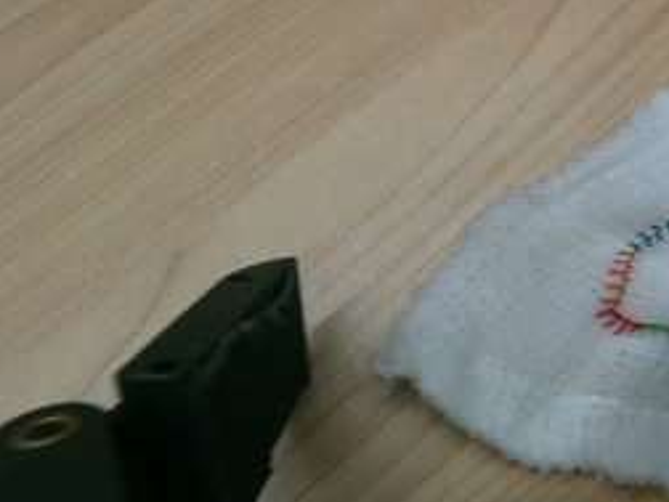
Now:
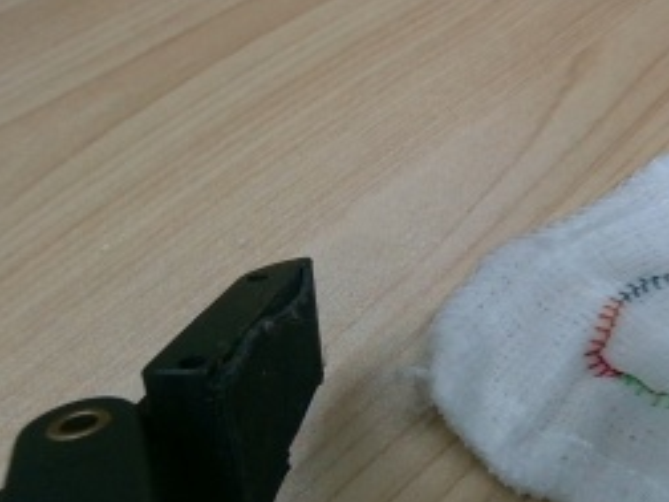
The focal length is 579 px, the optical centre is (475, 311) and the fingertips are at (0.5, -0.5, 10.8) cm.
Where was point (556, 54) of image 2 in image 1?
out of view
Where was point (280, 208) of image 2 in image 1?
[255, 129]
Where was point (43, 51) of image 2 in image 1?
out of view
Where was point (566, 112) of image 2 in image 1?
[566, 19]
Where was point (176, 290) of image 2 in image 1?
[147, 217]
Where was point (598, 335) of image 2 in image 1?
[610, 294]
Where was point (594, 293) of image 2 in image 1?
[600, 249]
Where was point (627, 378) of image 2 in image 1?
[652, 328]
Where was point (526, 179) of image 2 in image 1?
[523, 91]
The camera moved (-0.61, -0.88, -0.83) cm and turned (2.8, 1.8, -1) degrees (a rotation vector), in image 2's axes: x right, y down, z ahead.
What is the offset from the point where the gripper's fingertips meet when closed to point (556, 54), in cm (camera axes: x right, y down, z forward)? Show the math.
Same point in image 1: out of view, so can't triangulate
Depth ≈ 14.7 cm
Right of the camera = (x − centre x) × depth / focal length = (556 − 475) × 14.7 / 579 = 2.1 cm
Down from the camera = (y − centre y) × depth / focal length = (54 − 311) × 14.7 / 579 = -6.5 cm
Offset = (right, down, depth) − fingertips = (2.1, -6.5, 14.7) − (0.5, -0.5, 10.8) = (1.6, -6.0, 3.9) cm
Would the fingertips close on that exact spot? no
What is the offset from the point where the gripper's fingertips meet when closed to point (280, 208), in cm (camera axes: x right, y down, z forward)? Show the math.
Same point in image 1: (255, 129)
Lens distortion: small
Corrected for the turn = (255, 129) rotated by (-2.8, -1.8, 1) degrees = (240, 154)
Disparity in y = 154 − 208 = -54 px
Pixels from centre = 154 − 311 = -157 px
Depth = (focal length × move down − pixels from centre × move ahead) / disparity = (579 × (-0.88) − (-157) × (-0.83)) / (-54) = (-509.52 − 130.31) / (-54) = -639.83 / (-54) = 11.8 cm
Right of the camera = (x − centre x) × depth / focal length = (280 − 475) × 11.8 / 579 = -4.0 cm
Down from the camera = (y − centre y) × depth / focal length = (208 − 311) × 11.8 / 579 = -2.1 cm
Offset = (right, down, depth) − fingertips = (-4.0, -2.1, 11.8) − (0.5, -0.5, 10.8) = (-4.5, -1.6, 1.0) cm
Would the fingertips close on that exact spot? no
